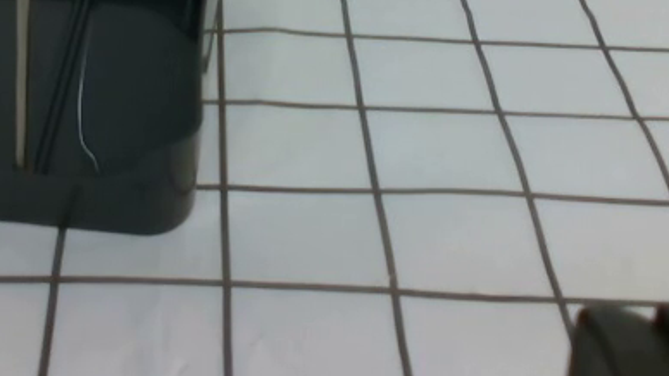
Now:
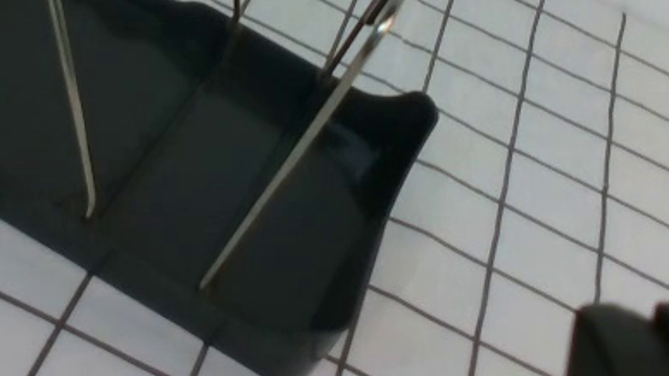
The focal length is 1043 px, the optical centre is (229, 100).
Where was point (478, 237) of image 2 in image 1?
[326, 12]
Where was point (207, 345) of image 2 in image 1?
[63, 229]
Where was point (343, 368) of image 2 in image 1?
[227, 190]
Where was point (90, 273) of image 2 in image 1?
out of view
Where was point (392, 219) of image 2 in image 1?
[227, 31]
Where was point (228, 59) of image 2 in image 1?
out of view
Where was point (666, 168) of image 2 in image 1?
out of view
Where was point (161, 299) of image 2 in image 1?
out of view
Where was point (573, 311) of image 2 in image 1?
[451, 42]
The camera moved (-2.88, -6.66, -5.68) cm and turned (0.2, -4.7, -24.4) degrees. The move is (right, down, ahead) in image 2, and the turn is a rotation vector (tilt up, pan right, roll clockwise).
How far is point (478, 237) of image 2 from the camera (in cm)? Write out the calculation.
Match in image 1: (326, 12)
Lens distortion: small
With the camera's turn undone = (326, 12) rotated by (-0.2, 4.7, 24.4) degrees = (438, 81)
Shift in y = 81 - 237 = -156 px
Pixels from centre = 81 - 100 = -19 px
Depth = (focal length * move down - pixels from centre * move ahead) / shift = (1043 * (-6.66) - (-19) * (-5.68)) / (-156) = (-6946.38 - 107.92) / (-156) = -7054.3 / (-156) = 45.2 cm
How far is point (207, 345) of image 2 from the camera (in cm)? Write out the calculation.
Match in image 1: (63, 229)
Lens distortion: small
With the camera's turn undone = (63, 229) rotated by (-0.2, 4.7, 24.4) degrees = (109, 170)
Shift in y = 170 - 345 = -175 px
Pixels from centre = 170 - 100 = 70 px
Depth = (focal length * move down - pixels from centre * move ahead) / shift = (1043 * (-6.66) - 70 * (-5.68)) / (-175) = (-6946.38 - (-397.6)) / (-175) = -6548.78 / (-175) = 37.4 cm
